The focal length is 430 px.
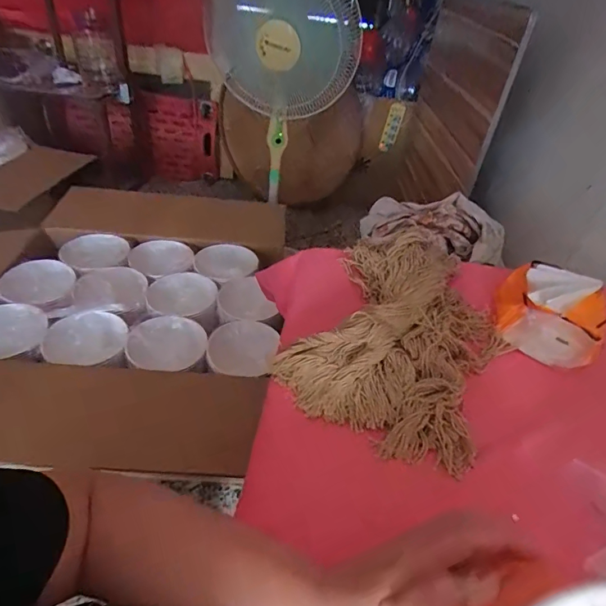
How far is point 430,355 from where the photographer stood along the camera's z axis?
47.6 cm

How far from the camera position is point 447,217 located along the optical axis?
1.158m

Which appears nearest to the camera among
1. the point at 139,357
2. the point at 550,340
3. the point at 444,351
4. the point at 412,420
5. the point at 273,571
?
the point at 273,571

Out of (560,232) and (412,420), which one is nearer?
(412,420)

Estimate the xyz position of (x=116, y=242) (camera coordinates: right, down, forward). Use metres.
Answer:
(-0.509, -0.166, 1.177)

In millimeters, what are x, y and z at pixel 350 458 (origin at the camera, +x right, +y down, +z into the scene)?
(46, 151, 421)

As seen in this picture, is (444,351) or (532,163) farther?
(532,163)

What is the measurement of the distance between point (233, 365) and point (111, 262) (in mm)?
519

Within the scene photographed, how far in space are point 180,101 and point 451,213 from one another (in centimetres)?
169.3

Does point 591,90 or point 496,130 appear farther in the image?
point 496,130

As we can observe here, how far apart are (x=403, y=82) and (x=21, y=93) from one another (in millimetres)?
1822

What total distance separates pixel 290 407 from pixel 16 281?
3.001 ft

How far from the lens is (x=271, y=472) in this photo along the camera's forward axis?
0.407 metres

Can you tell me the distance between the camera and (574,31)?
1121mm

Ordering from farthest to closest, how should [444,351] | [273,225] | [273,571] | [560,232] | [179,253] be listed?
[273,225] > [179,253] > [560,232] > [444,351] > [273,571]

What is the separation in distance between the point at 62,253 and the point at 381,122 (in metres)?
1.654

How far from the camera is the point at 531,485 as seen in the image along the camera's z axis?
40.4cm

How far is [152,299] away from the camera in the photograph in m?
1.053

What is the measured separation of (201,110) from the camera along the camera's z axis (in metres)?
2.344

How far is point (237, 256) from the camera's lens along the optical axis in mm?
1199

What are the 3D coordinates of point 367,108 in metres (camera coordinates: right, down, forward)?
(0.325, -0.985, 2.186)

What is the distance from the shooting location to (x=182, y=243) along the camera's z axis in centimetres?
121.8

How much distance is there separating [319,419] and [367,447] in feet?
0.183
